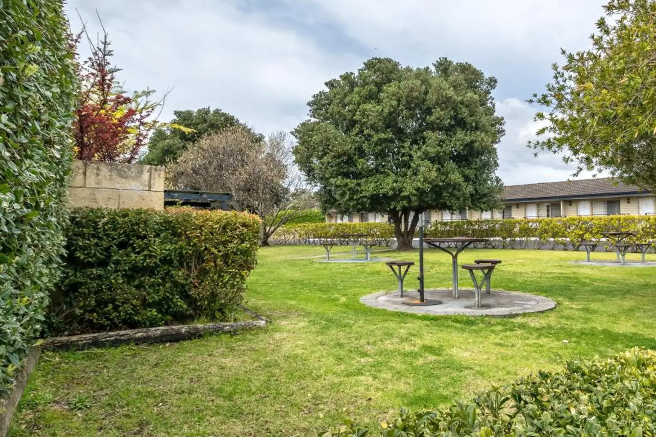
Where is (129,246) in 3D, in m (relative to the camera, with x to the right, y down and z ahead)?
(-2.24, 0.30, 5.89)

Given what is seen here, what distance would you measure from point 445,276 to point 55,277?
8993mm

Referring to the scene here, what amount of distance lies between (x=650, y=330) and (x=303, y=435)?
16.1ft

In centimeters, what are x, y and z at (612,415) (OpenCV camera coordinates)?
(96, 67, 140)

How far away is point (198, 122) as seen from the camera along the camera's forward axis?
39.0m

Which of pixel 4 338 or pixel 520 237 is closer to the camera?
pixel 4 338

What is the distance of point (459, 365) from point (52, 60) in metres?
4.30

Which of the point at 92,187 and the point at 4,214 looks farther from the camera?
the point at 92,187

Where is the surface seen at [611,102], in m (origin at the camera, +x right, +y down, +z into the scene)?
(3.19, -1.32, 4.50)

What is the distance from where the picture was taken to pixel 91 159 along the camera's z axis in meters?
8.08

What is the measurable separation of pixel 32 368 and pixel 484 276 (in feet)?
19.8

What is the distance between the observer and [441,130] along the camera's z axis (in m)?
21.1

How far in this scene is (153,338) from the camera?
5.81 m

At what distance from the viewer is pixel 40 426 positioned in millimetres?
3656

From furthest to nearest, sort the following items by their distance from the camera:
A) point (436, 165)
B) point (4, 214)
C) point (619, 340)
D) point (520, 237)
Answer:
point (520, 237)
point (436, 165)
point (619, 340)
point (4, 214)

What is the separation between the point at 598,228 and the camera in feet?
69.1

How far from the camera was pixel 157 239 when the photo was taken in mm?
5961

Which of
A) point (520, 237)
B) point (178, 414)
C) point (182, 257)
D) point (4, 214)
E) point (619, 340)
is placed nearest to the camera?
point (4, 214)

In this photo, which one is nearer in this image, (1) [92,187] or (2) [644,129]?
(2) [644,129]

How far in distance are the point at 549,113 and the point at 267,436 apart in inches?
232

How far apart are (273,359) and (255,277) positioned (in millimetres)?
7682

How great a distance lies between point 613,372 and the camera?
6.43 ft

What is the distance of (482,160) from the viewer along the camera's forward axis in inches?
833
